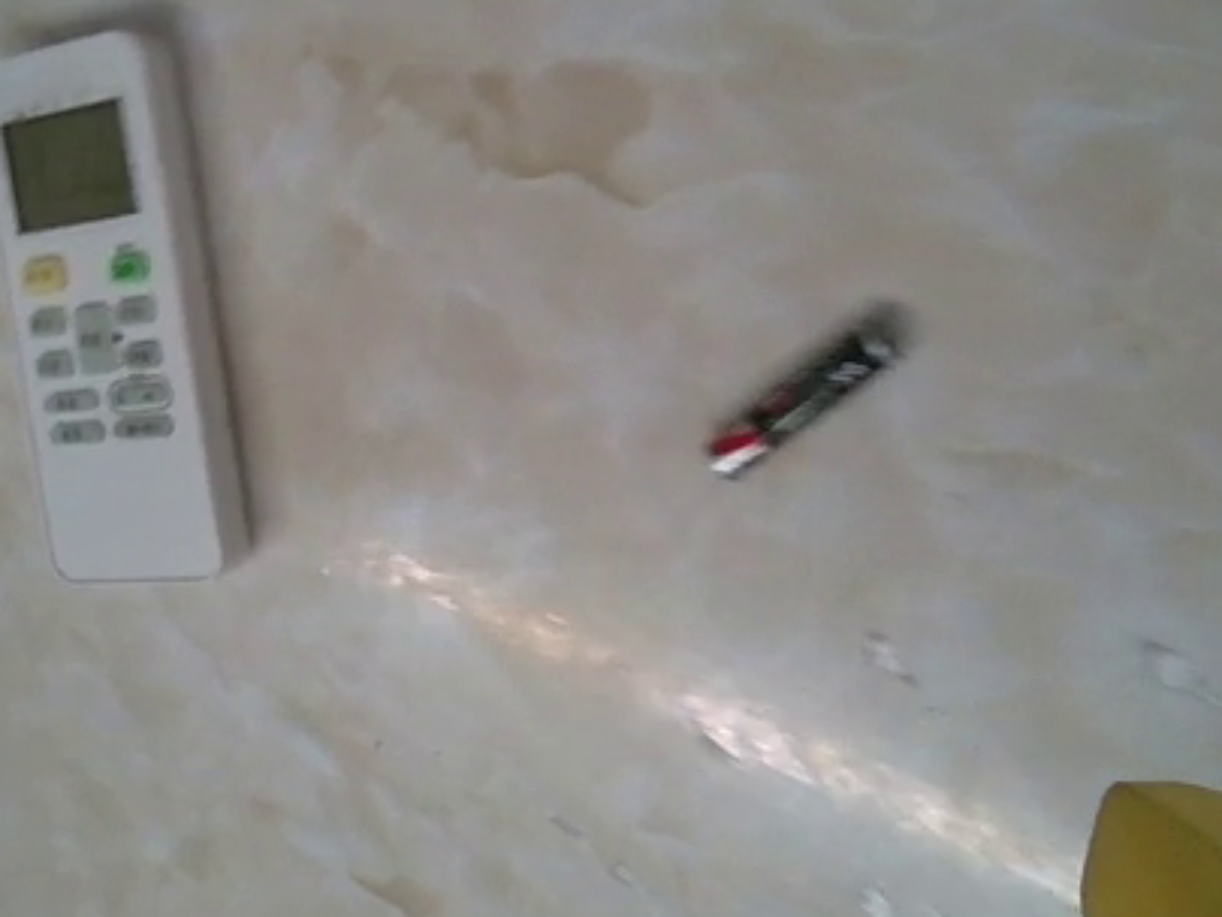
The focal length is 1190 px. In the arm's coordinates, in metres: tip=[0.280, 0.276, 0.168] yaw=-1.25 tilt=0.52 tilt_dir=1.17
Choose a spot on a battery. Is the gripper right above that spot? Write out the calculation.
Battery: at (804, 393)
Where the gripper would land: (834, 483)
Offset right in the image ≈ -0.005 m
Offset up in the image ≈ 0.019 m
Image right, in the arm's axes = (cos(yaw), sin(yaw)) = (cos(-1.25), sin(-1.25)) = (0.315, -0.949)
Image up, in the arm's axes = (-sin(yaw), cos(yaw)) = (0.949, 0.315)
Move = offset right · image right + offset up · image up = -0.005 · (0.315, -0.949) + 0.019 · (0.949, 0.315) = (0.016, 0.011) m
Target = tip + move = (0.280, 0.276) + (0.016, 0.011) = (0.296, 0.287) m
Length of the move = √(0.016² + 0.011²) = 0.019 m
Lined up (within 0.02 m)? 0.019 < 0.02, so yes
